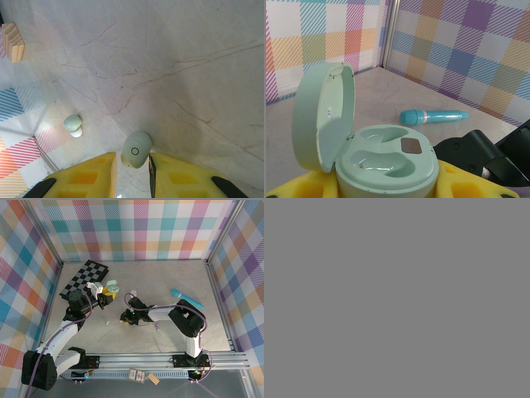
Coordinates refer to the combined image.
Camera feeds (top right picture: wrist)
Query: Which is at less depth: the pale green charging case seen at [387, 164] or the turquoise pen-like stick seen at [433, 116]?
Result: pale green charging case
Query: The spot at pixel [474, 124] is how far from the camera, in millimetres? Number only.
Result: 637
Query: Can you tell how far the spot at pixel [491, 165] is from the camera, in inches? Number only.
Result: 6.4
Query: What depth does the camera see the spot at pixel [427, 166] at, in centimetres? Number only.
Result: 7.0
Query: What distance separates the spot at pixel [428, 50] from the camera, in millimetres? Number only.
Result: 840
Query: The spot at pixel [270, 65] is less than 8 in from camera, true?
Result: no
